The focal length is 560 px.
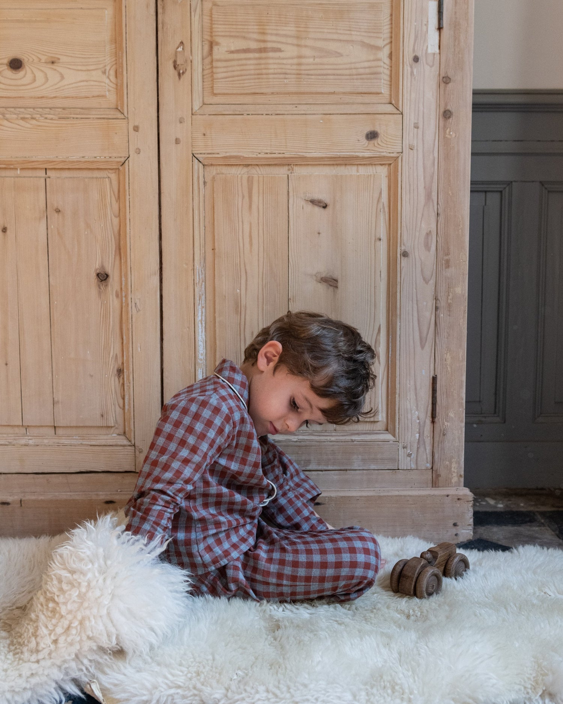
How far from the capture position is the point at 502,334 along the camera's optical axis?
1841mm

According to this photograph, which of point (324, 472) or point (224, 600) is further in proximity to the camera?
point (324, 472)

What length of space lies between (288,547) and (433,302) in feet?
2.24

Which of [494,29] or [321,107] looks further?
[494,29]

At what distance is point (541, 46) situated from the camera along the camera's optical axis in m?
1.76

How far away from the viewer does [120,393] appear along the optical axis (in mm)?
1396

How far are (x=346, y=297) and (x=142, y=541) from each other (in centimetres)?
75

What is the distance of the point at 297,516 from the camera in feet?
4.15

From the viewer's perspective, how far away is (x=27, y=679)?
826mm

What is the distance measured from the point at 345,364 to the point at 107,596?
0.58 metres

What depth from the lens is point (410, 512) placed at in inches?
55.2

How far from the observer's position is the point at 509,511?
166cm

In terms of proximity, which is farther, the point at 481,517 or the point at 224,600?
the point at 481,517

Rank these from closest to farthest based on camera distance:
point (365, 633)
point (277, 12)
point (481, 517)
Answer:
point (365, 633), point (277, 12), point (481, 517)

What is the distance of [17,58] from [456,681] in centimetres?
155

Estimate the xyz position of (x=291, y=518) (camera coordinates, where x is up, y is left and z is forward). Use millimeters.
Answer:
(-378, -22, 1267)

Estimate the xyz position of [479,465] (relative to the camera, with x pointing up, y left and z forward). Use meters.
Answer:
(-0.38, -0.66, 1.87)

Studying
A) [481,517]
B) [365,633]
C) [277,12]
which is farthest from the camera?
[481,517]

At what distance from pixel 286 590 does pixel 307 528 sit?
220 mm

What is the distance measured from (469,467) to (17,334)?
144 centimetres

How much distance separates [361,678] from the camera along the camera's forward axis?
0.81 m

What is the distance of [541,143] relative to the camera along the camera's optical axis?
179cm

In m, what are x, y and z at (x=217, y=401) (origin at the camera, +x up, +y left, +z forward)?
(-0.09, 0.12, 1.02)
